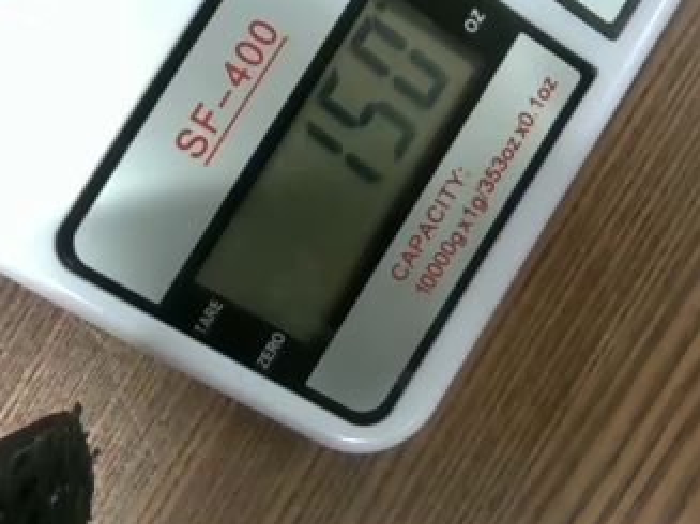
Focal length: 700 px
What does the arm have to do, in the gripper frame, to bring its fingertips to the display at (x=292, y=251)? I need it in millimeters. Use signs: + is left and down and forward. [20, -21, 20]
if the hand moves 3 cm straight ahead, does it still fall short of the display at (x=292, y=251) No.
